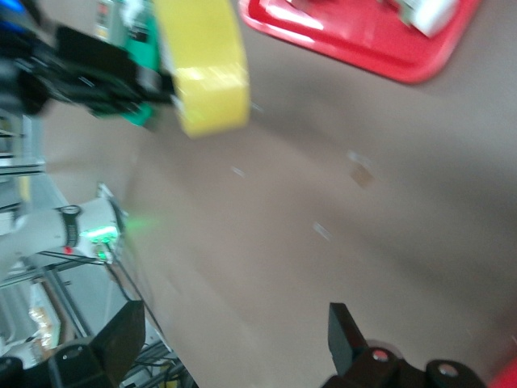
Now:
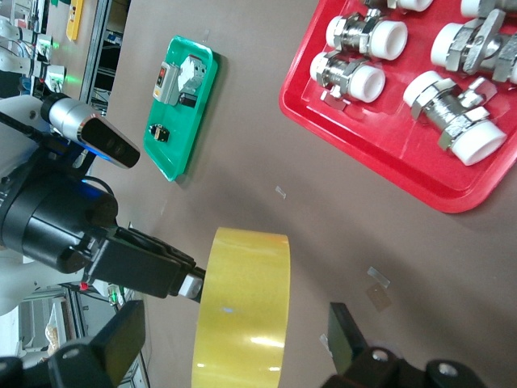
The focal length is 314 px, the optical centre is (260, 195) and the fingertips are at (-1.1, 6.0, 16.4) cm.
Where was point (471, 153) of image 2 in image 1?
[431, 25]
